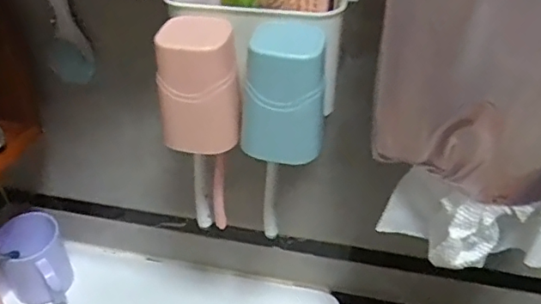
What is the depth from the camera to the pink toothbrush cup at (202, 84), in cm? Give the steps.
Edges: (192, 15), (202, 154)
Actual size across the line of sight ≈ 11.4 cm
Size in pixels = √((202 − 192)² + (154 − 15)²) = 139 px
Focal length ≈ 530 px
Depth = focal length × actual size ÷ size in pixels = 530 × 11.4 ÷ 139 = 43.5 cm
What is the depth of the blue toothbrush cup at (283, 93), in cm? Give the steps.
Edges: (289, 22), (280, 163)
Actual size across the line of sight ≈ 11.1 cm
Size in pixels = √((289 − 280)² + (163 − 22)²) = 141 px
Depth = focal length × actual size ÷ size in pixels = 530 × 11.1 ÷ 141 = 41.7 cm
